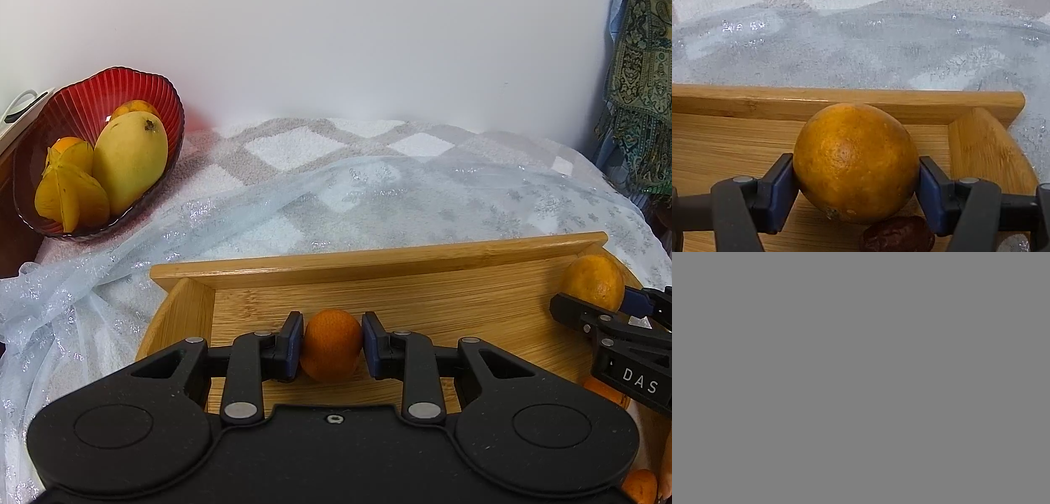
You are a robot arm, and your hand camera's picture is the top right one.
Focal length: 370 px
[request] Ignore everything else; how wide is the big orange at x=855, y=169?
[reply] Somewhere near 4.3 centimetres.
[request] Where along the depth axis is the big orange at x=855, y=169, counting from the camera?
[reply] It's about 11.5 centimetres away.
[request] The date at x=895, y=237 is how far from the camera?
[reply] Looks like 13.2 centimetres.
